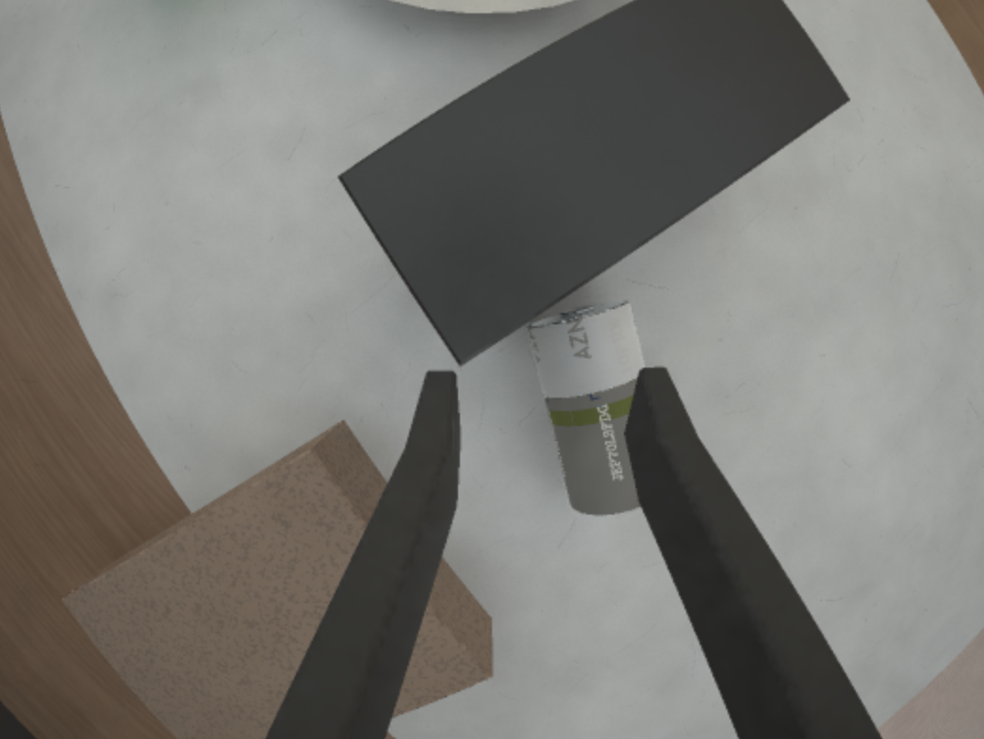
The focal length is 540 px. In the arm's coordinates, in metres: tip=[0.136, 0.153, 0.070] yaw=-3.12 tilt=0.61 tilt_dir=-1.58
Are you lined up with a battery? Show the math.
Battery: at (590, 400)
Where the gripper would land if lowered straight down: (523, 361)
Error right in the picture ~ 0.017 m
Error up in the picture ~ -0.007 m
Picture right, in the arm's axes = (cos(yaw), sin(yaw)) = (cos(-3.12), sin(-3.12)) = (-1.000, -0.022)
Picture up, in the arm's axes = (-sin(yaw), cos(yaw)) = (0.022, -1.000)
Move = error right * picture right + error up * picture up = 0.017 * (-1.000, -0.022) + (-0.007) * (0.022, -1.000) = (-0.017, 0.007) m
New position = tip + move = (0.136, 0.153) + (-0.017, 0.007) = (0.119, 0.160) m
Length of the move = sqrt((-0.017)**2 + 0.007**2) = 0.018 m
Lined up (within 0.02 m)? 0.018 < 0.02, so yes
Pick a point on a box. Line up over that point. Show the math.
Box: at (590, 149)
Where the gripper would land if lowered straight down: (523, 361)
Error right in the picture ~ 0.008 m
Error up in the picture ~ 0.050 m
Picture right, in the arm's axes = (cos(yaw), sin(yaw)) = (cos(-3.12), sin(-3.12)) = (-1.000, -0.022)
Picture up, in the arm's axes = (-sin(yaw), cos(yaw)) = (0.022, -1.000)
Move = error right * picture right + error up * picture up = 0.008 * (-1.000, -0.022) + 0.050 * (0.022, -1.000) = (-0.007, -0.050) m
New position = tip + move = (0.136, 0.153) + (-0.007, -0.050) = (0.129, 0.103) m
Length of the move = sqrt((-0.007)**2 + (-0.050)**2) = 0.050 m
Lined up to begin with (within 0.02 m)? 0.050 >= 0.02, so no
